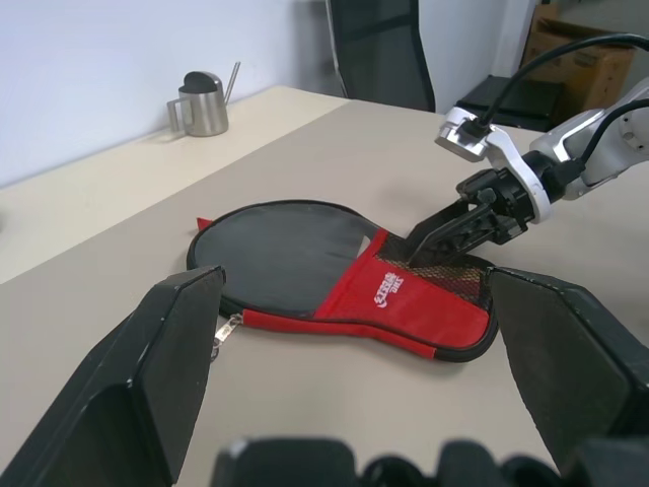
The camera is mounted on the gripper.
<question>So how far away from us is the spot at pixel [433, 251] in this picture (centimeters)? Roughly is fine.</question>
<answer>34</answer>
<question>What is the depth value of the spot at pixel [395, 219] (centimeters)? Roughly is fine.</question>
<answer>45</answer>
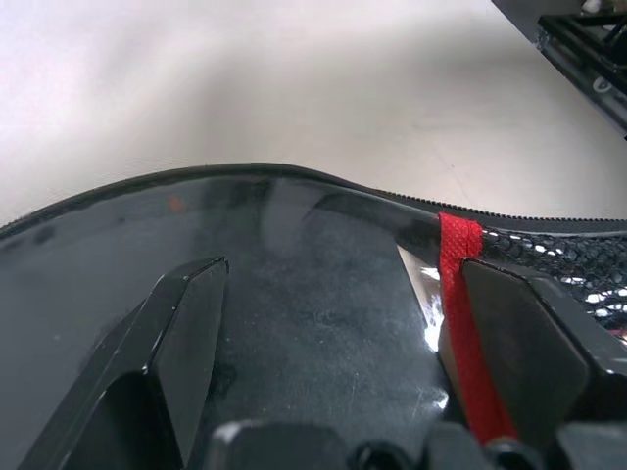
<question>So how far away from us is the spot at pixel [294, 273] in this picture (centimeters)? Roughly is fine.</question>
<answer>12</answer>
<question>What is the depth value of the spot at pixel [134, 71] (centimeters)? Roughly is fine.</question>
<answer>22</answer>
